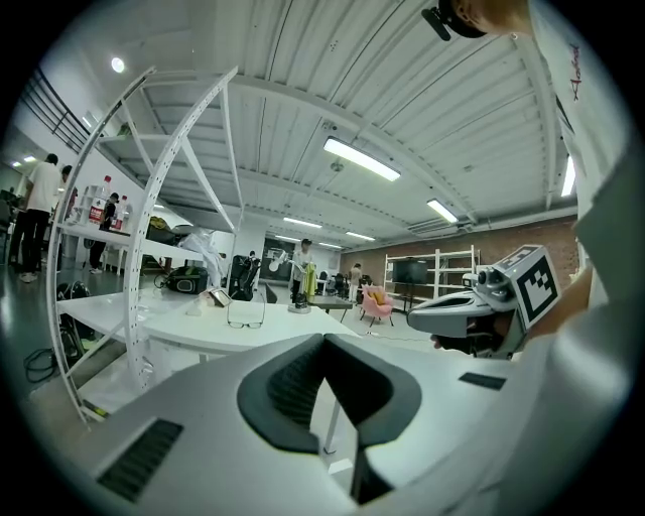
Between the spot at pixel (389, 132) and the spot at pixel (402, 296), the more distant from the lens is the spot at pixel (402, 296).
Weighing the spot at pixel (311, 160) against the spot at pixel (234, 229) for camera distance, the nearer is the spot at pixel (234, 229).
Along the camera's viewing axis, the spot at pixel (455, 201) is two hundred thirty-nine centimetres out.
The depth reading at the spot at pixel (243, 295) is two hundred fifty-one centimetres.
